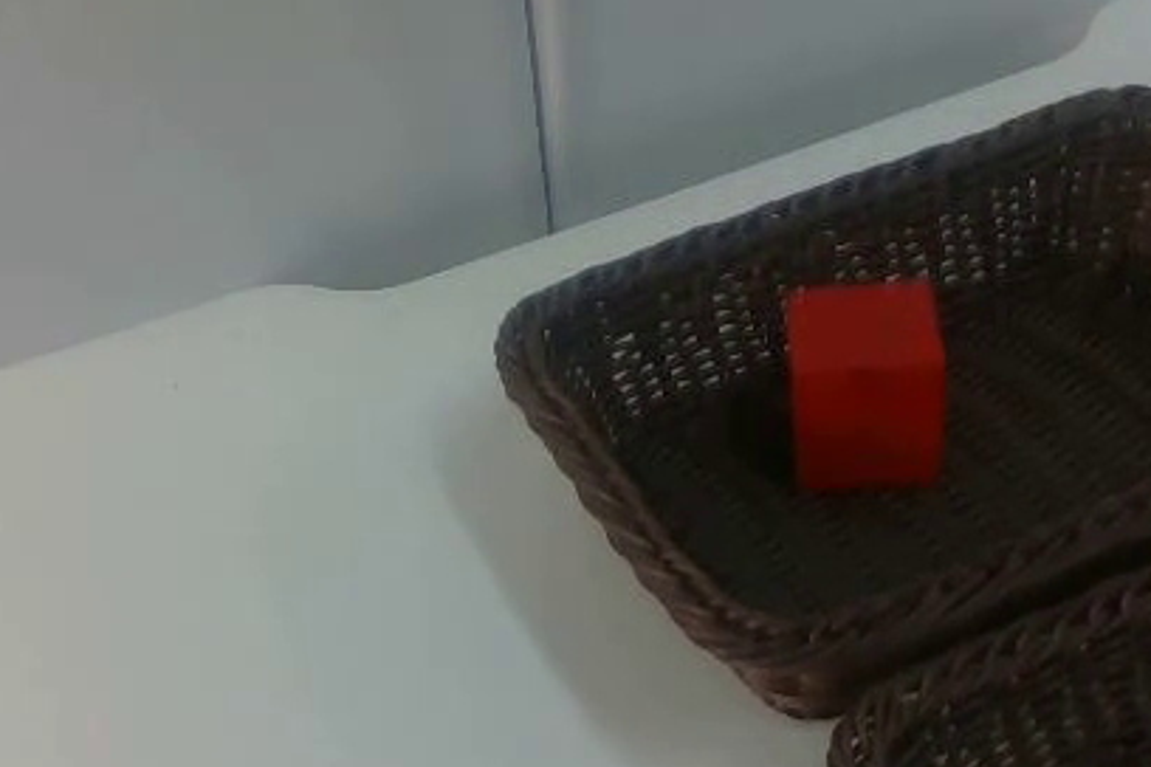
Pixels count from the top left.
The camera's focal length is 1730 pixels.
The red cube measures 4.9 cm across.
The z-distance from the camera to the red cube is 55.5 cm.
